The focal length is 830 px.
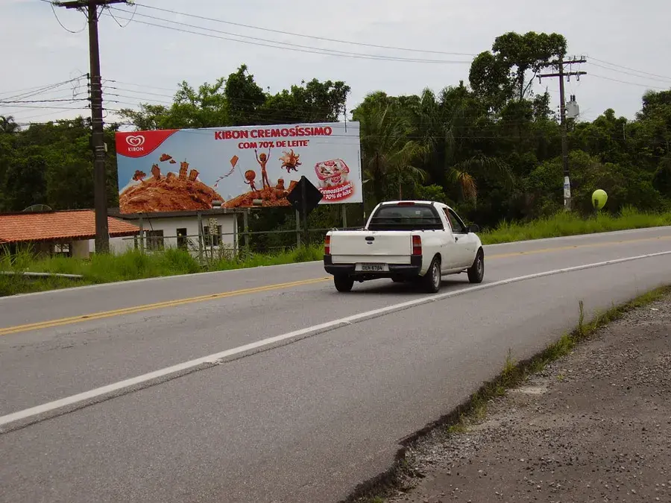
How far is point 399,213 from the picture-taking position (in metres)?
15.5

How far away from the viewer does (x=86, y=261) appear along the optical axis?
68.6 ft

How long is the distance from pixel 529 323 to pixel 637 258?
11857 mm

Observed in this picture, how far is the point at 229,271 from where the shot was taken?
789 inches

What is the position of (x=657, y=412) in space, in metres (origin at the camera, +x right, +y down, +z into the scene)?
(2.40, 1.20, 6.19)

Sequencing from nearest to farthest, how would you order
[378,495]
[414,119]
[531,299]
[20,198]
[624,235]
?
1. [378,495]
2. [531,299]
3. [624,235]
4. [414,119]
5. [20,198]

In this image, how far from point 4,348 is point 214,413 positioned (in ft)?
13.1

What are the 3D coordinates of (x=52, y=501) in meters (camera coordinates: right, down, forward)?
(-1.51, 1.34, 4.43)

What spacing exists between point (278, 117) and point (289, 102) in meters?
1.30

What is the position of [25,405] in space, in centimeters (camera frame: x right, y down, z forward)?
(-241, 120, 644)

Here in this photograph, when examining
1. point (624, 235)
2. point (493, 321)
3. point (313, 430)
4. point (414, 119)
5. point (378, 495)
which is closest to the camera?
point (378, 495)

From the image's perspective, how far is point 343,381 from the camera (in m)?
7.32

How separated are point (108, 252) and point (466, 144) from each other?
117 feet

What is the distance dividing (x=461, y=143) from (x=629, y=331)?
146 ft

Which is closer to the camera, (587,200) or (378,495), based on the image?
(378,495)

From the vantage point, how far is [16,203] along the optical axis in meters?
67.9

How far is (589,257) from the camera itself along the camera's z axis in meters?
22.1

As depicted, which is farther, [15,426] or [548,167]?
[548,167]

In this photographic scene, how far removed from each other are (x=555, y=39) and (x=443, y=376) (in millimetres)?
61520

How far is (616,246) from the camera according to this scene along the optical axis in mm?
26484

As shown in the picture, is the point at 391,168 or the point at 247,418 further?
the point at 391,168

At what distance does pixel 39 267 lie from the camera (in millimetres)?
18797

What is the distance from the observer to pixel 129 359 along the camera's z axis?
8.29m
